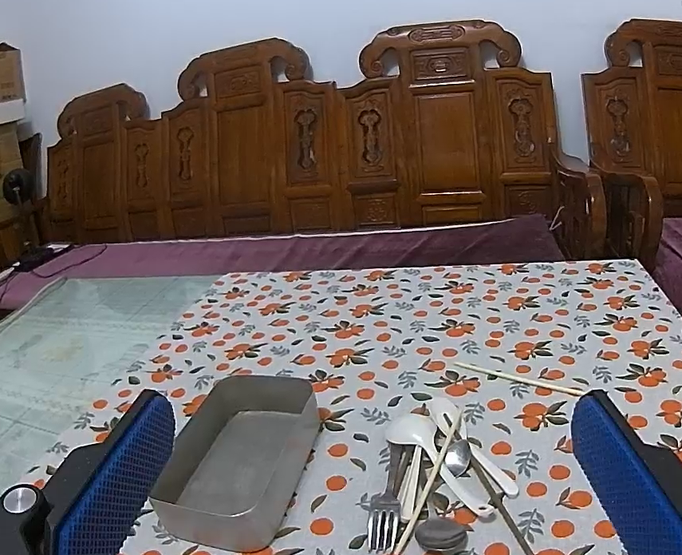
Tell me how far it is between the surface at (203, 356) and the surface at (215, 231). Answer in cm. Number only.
107.9

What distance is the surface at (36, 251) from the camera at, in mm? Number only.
1853

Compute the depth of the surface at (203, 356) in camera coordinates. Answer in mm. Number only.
727

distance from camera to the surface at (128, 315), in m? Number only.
0.913

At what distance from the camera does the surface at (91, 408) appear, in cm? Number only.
61.4

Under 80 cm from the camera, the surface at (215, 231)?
no

